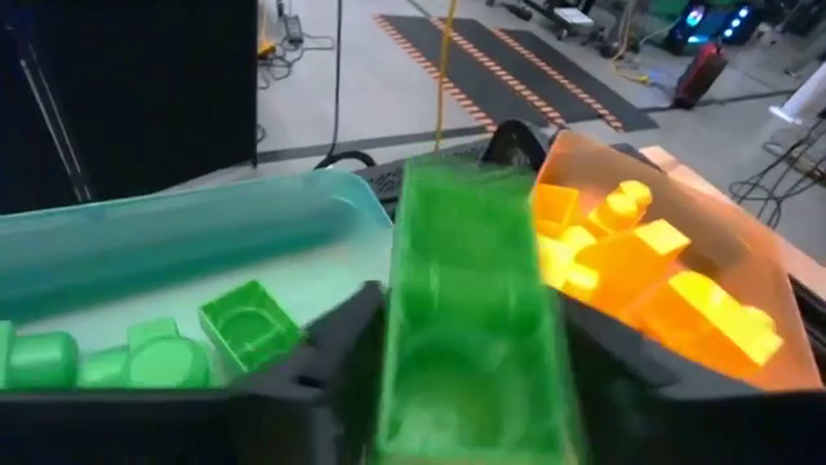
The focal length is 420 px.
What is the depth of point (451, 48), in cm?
288.1
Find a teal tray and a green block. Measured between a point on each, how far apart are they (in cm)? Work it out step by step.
Teal tray: pixel (112, 265), depth ≈ 20.9 cm
Green block: pixel (478, 407), depth ≈ 7.4 cm
Gap across the image ≈ 16.5 cm
Depth gap = 20.9 − 7.4 = 13.5 cm
Total distance = √(gap across the image² + depth gap²) = √(16.5² + 13.5²) = 21.3 cm
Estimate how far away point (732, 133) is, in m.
3.05
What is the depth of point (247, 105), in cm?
136.9
